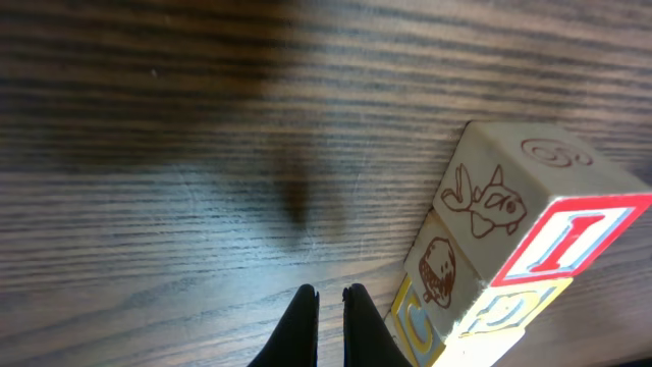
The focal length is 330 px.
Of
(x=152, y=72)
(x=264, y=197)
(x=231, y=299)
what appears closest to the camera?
(x=152, y=72)

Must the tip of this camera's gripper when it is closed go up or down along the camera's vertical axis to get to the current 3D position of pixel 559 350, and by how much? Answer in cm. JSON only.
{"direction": "down", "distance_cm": 9.0}

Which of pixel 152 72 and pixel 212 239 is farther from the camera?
pixel 212 239

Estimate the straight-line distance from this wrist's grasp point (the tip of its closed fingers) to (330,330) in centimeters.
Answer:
5.5

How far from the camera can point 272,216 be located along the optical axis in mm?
91

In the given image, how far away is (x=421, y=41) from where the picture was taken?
69 mm

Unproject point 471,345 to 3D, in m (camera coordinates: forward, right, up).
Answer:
(0.105, 0.046, -0.051)

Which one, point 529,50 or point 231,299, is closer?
point 529,50

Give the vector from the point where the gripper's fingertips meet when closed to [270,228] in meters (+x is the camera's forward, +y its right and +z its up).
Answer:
(-0.001, -0.015, 0.021)

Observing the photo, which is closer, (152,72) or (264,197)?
(152,72)

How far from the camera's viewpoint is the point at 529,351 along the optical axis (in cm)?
22.9

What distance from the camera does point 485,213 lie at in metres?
0.080

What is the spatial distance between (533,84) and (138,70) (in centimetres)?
8.9

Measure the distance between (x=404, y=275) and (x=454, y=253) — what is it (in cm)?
3.8

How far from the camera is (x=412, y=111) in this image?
0.079 meters

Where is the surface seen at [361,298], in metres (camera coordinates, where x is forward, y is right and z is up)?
(0.082, 0.009, -0.028)

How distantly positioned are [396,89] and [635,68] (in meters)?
0.067

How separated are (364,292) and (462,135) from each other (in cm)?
4.9

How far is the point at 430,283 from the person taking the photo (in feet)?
0.345

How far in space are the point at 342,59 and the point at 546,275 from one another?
0.074 m

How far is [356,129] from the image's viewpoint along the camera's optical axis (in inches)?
3.11

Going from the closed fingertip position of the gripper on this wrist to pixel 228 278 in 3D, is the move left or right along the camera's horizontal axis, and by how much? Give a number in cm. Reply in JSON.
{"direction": "left", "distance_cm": 3.0}

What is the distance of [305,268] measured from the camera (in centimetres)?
10.9

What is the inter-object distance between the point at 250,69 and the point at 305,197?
37 millimetres

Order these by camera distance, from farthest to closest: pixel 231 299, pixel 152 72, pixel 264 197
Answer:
pixel 231 299 > pixel 264 197 > pixel 152 72

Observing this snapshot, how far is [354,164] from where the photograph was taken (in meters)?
0.086

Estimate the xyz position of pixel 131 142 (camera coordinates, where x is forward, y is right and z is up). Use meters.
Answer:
(0.069, -0.041, 0.009)
